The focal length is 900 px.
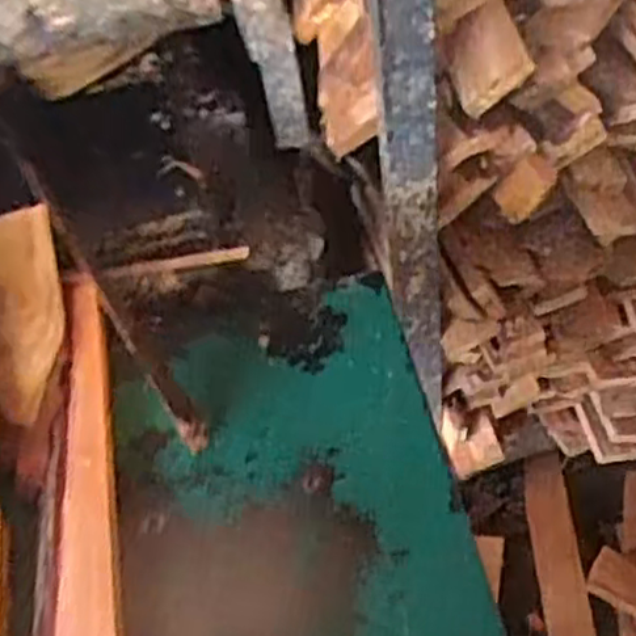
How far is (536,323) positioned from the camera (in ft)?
3.93

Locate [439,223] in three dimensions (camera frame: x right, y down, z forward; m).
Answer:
(0.140, -0.102, 1.028)

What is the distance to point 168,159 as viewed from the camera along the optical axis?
914 millimetres

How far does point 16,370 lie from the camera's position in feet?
2.58

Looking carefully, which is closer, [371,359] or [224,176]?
[371,359]

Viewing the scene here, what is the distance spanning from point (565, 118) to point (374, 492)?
1.771 ft

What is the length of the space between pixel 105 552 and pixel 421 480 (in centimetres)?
24.9

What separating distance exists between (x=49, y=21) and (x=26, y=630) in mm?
539

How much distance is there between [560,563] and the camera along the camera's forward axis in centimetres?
145.2

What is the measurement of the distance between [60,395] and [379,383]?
26.4 centimetres

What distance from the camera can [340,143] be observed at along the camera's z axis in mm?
969

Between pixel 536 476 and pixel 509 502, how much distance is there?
87 mm

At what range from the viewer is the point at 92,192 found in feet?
3.08

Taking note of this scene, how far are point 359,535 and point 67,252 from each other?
0.40 metres

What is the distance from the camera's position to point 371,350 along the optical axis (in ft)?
2.61

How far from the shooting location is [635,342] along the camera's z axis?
4.189ft

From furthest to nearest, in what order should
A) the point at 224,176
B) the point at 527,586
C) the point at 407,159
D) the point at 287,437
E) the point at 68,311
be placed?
the point at 527,586, the point at 224,176, the point at 407,159, the point at 68,311, the point at 287,437

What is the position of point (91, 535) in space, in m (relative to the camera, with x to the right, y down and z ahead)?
(-0.170, 0.167, 0.684)

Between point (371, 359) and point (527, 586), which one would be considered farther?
point (527, 586)

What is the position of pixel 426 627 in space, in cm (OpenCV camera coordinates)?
(7.9, 22.7, 62.7)

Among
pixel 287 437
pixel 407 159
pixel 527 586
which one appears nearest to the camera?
pixel 287 437

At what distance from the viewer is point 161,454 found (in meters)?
0.73

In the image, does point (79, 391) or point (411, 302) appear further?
point (411, 302)
